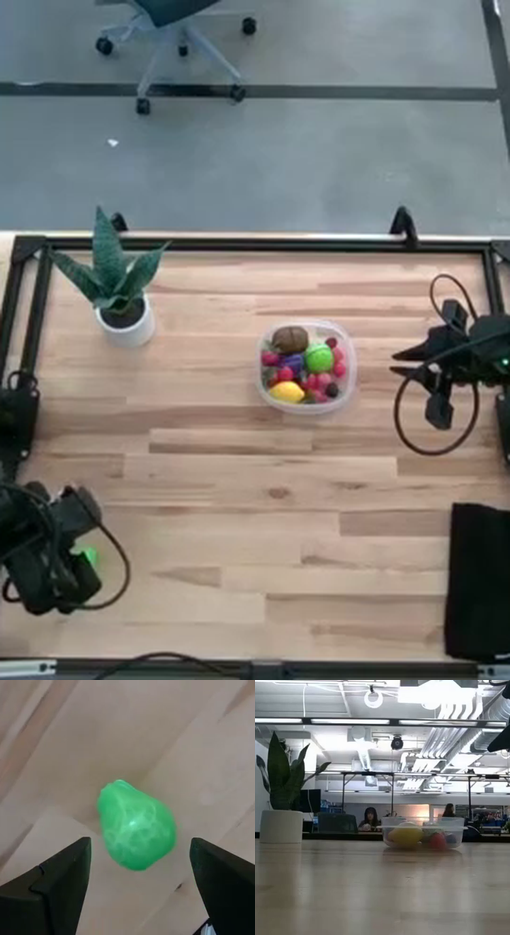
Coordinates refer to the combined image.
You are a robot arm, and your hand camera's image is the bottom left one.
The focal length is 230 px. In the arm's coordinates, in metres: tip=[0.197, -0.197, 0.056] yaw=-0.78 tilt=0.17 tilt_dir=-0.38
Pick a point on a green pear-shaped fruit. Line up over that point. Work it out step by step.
Green pear-shaped fruit: pixel (134, 824)
Where the gripper would land: (139, 835)
Error right in the image ≈ -0.002 m
Error up in the image ≈ 0.005 m
Image right, in the arm's axes = (cos(yaw), sin(yaw)) = (cos(-0.78), sin(-0.78)) = (0.711, -0.703)
Image up, in the arm's axes = (-sin(yaw), cos(yaw)) = (0.703, 0.711)
Move = error right * image right + error up * image up = -0.002 * (0.711, -0.703) + 0.005 * (0.703, 0.711) = (0.002, 0.005) m
Target = tip + move = (0.197, -0.197) + (0.002, 0.005) = (0.199, -0.192) m
Distance to move = sqrt(0.002^2 + 0.005^2) = 0.005 m
Lined up before moving (within 0.02 m)? 0.005 < 0.02, so yes
